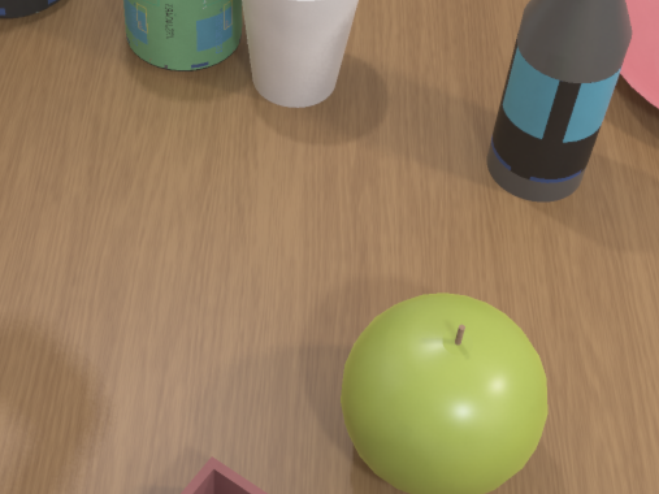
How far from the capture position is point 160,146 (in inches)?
23.87

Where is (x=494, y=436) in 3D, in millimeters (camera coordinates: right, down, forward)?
(62, 71, 441)

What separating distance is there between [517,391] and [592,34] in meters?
0.173

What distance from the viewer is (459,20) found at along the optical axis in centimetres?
68.7

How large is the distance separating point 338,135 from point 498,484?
229 millimetres

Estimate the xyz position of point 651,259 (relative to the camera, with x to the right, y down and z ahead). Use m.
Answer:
(0.160, 0.006, 0.582)

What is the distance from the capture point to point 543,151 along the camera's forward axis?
0.572 meters

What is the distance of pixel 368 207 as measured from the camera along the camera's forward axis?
0.590m

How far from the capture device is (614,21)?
520 millimetres

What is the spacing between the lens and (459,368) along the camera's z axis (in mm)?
442

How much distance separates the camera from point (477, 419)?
438 millimetres

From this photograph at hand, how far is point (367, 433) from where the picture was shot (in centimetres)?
45.4
